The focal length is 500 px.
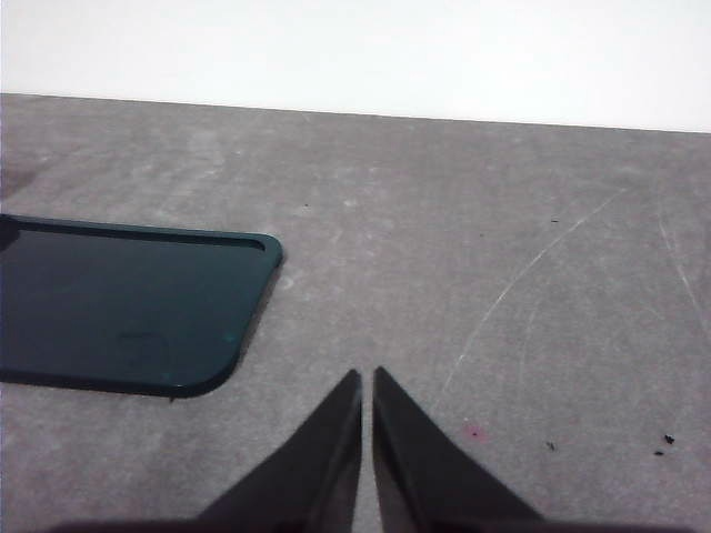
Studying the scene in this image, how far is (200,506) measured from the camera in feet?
0.71

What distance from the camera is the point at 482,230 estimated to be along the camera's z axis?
1.418ft

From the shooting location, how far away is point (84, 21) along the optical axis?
0.66 m

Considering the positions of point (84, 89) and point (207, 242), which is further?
point (84, 89)

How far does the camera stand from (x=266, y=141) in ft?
1.97

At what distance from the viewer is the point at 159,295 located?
33.4 cm

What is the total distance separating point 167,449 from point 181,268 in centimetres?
15.4

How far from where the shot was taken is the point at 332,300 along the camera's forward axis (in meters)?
0.34

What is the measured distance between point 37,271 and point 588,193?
483mm

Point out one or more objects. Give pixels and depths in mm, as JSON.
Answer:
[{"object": "dark tray", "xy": [123, 305], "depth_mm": 324}]

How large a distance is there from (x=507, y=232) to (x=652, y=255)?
4.50 inches

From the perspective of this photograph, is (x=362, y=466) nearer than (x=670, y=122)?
Yes

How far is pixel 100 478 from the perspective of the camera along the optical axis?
22.7 cm

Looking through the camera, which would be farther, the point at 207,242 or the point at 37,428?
the point at 207,242

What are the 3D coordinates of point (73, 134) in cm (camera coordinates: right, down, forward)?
(-34.4, -15.4, 59.6)

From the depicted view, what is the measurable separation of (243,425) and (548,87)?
23.21 inches

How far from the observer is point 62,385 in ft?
0.89

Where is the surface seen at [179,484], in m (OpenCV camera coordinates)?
(-0.083, 0.099, 0.226)
